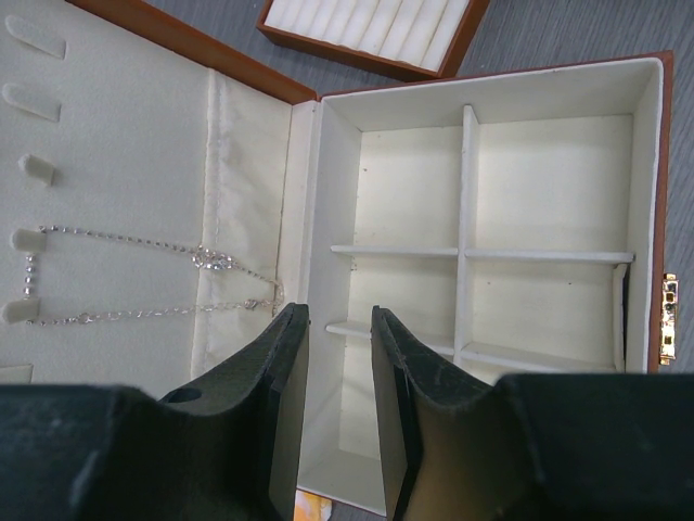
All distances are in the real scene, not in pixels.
Q1. Distance, point (368, 199) to point (90, 33)?
A1. 17.6 centimetres

Q2. whether point (90, 33) is farther from the viewer than point (203, 150)
Write 1 for yes and 0 for no.
A2. 0

Q3. Need depth of point (153, 379) from the camera.
A3. 19.9 centimetres

Q4. Does the gap between the lens and point (591, 350) exceed 50 centimetres? Write 1 for yes and 0 for no.
A4. 0

Q5. Which sits further from the lens, point (368, 199) or point (312, 416)?
A5. Point (368, 199)

Q6. Say the depth of point (99, 380).
A6. 18.1 centimetres

